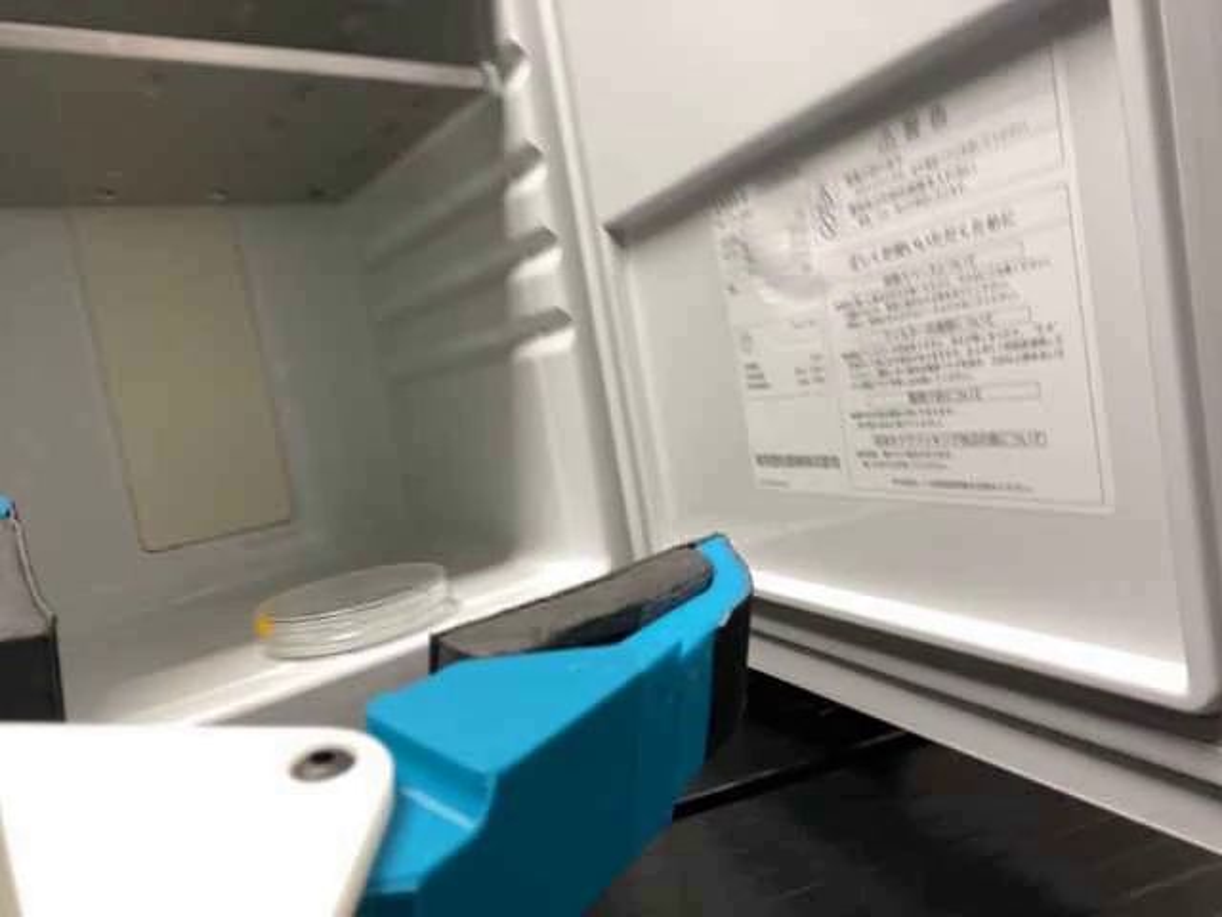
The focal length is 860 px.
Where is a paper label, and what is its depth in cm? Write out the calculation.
Location: (905, 272)
Edges: (882, 124), (940, 498)
Apparent span = sqrt((940 - 882)**2 + (498 - 124)**2) = 378 px
Real span ~ 12.5 cm
Distance from the camera = focal length * real span / apparent span = 860 * 12.5 / 378 = 28.4 cm
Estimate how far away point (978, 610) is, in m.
0.283
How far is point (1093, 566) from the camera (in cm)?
23.9
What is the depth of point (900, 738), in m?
0.421
